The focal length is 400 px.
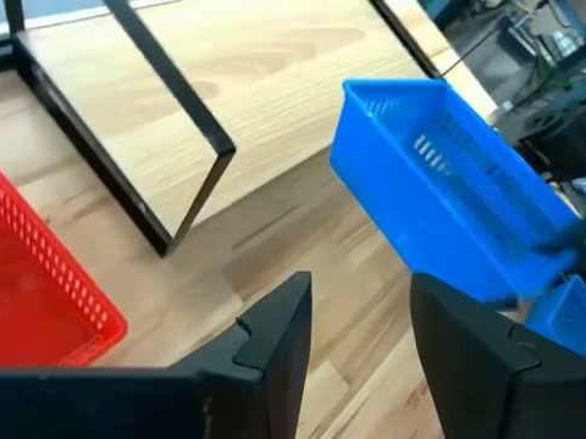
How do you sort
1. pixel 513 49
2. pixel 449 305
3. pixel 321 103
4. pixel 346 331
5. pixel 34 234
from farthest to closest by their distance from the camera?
pixel 513 49 → pixel 321 103 → pixel 346 331 → pixel 34 234 → pixel 449 305

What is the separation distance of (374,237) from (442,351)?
37.0cm

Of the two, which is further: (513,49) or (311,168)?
(513,49)

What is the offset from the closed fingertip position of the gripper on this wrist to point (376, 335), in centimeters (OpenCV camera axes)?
(6.6, 10.0, 29.3)

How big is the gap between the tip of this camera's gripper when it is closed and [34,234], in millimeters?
262

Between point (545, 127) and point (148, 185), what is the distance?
17.84 inches

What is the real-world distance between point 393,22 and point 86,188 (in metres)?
0.46

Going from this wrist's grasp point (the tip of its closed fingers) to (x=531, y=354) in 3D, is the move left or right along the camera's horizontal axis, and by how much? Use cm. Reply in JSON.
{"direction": "right", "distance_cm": 1.7}

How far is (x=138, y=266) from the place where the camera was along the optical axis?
1.109 feet

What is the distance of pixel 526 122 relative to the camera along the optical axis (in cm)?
51.8

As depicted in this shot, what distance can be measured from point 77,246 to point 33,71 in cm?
14.5

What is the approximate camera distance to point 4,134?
337 millimetres

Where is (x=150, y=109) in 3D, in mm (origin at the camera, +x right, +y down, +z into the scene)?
(-117, -92, 342)

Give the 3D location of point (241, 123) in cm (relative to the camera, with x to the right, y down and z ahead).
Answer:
(-4.7, -8.9, 37.3)

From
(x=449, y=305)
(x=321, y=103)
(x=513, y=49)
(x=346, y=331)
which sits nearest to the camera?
(x=449, y=305)

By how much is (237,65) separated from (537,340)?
387 millimetres

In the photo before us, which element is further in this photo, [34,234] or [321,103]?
[321,103]

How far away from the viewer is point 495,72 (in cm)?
207.8

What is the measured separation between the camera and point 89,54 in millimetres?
339

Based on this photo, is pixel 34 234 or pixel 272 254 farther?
pixel 272 254

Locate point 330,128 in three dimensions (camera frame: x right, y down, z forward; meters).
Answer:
(0.040, -0.096, 0.417)

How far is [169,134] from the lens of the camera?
0.34 meters

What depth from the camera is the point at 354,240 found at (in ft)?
1.42

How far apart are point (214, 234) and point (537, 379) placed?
33.8cm

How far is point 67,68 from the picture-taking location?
0.33m

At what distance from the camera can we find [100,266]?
328mm

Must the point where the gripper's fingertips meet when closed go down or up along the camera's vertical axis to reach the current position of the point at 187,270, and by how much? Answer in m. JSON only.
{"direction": "down", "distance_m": 0.024}
